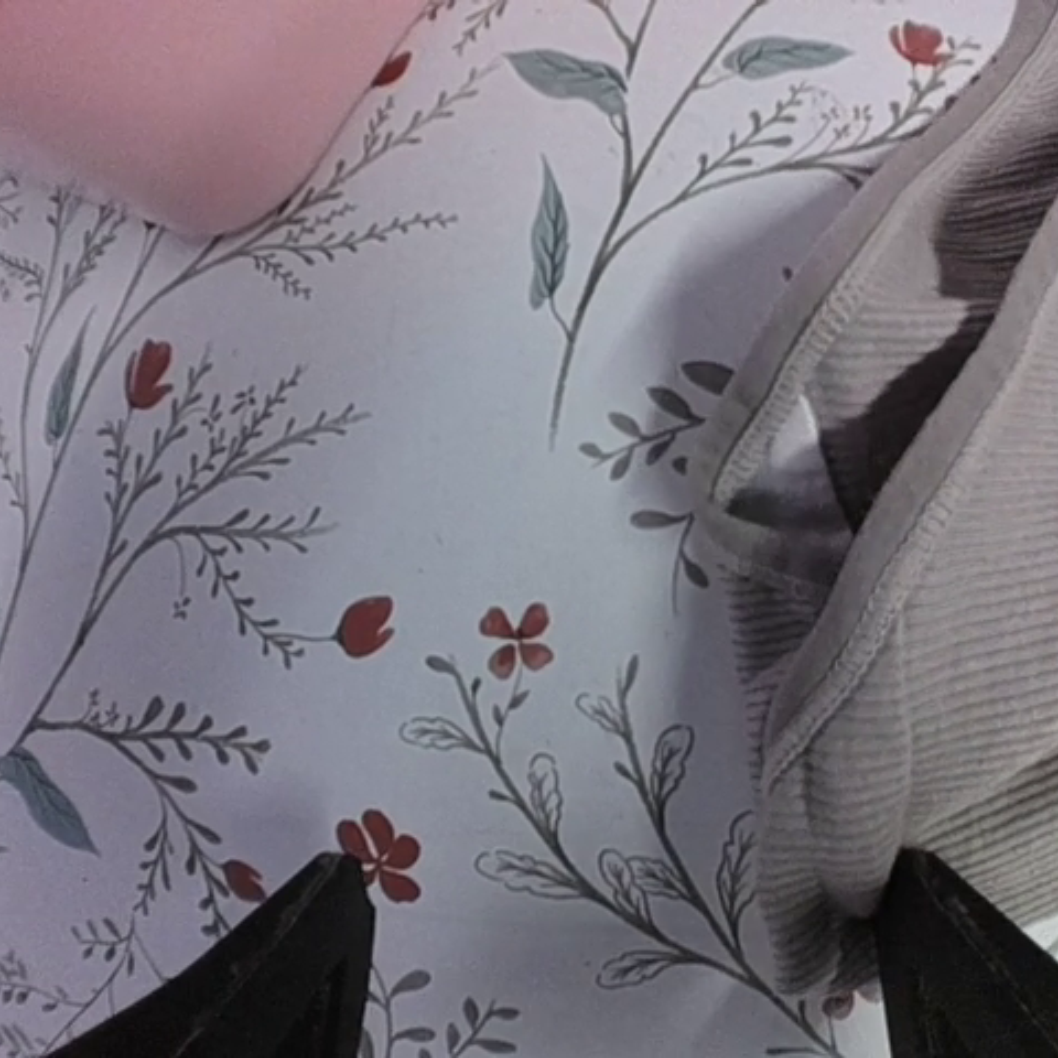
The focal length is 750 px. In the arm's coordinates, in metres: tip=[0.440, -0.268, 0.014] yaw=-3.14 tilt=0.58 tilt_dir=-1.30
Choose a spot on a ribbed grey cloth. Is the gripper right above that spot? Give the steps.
Ribbed grey cloth: pixel (1032, 616)
Where the gripper would land: (639, 868)
Gap right in the picture ≈ 0.053 m
Gap up in the picture ≈ 0.038 m
Picture right, in the arm's axes = (cos(yaw), sin(yaw)) = (cos(-3.14), sin(-3.14)) = (-1.000, -0.002)
Picture up, in the arm's axes = (-sin(yaw), cos(yaw)) = (0.002, -1.000)
Move = gap right * picture right + gap up * picture up = 0.053 * (-1.000, -0.002) + 0.038 * (0.002, -1.000) = (-0.053, -0.038) m
Goal = tip + move = (0.440, -0.268) + (-0.053, -0.038) = (0.387, -0.306) m
Distance to move = sqrt((-0.053)^2 + (-0.038)^2) = 0.065 m
Lined up (within 0.02 m)? 0.065 >= 0.02, so no
